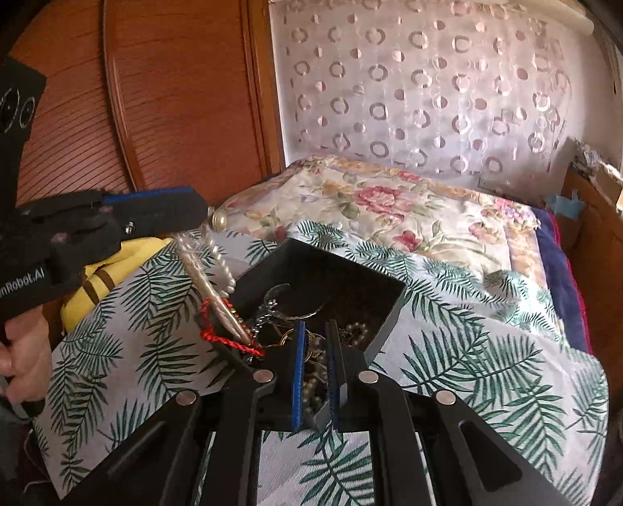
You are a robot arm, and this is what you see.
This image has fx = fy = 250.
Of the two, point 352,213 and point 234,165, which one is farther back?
point 234,165
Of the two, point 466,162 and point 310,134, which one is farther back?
point 310,134
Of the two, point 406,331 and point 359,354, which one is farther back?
point 406,331
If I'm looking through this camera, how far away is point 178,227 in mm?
103 mm
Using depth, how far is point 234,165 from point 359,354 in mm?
1202 mm
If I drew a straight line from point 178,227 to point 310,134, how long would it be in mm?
2209 mm
